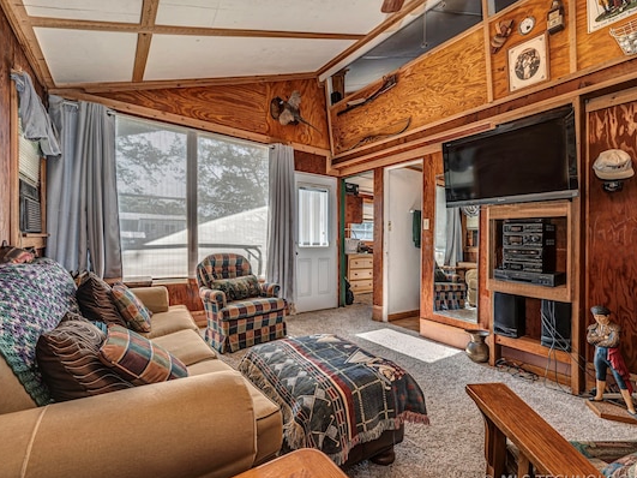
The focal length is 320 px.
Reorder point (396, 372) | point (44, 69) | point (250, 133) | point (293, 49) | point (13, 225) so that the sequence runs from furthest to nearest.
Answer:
point (250, 133) > point (293, 49) > point (44, 69) > point (13, 225) > point (396, 372)

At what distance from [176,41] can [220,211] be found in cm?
191

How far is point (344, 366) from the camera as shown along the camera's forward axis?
1.65m

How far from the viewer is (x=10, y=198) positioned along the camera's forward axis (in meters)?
2.22

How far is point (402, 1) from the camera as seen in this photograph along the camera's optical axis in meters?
2.20

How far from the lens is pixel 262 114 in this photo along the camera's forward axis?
439 centimetres

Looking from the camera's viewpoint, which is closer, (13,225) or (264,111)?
(13,225)

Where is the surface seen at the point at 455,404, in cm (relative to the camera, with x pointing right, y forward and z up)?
(91, 213, -110)

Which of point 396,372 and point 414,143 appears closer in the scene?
point 396,372

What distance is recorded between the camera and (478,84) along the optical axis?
2962 mm

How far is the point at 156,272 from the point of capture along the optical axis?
374 cm

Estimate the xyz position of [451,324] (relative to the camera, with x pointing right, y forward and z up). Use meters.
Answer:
(1.41, 3.37, -0.90)

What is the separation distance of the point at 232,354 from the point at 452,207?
249 cm

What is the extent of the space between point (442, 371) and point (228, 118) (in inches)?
146

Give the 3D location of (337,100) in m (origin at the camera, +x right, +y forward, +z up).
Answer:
(0.29, 4.73, 2.03)

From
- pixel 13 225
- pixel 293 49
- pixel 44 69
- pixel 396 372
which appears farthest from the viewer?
pixel 293 49

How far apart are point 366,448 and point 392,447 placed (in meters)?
0.17

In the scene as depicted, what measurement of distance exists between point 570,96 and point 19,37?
3.97 m

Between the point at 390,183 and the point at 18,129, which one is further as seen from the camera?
the point at 390,183

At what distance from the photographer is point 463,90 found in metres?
3.09

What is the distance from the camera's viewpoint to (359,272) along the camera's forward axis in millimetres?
5766

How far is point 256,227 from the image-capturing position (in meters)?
4.43

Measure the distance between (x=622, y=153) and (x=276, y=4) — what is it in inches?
107
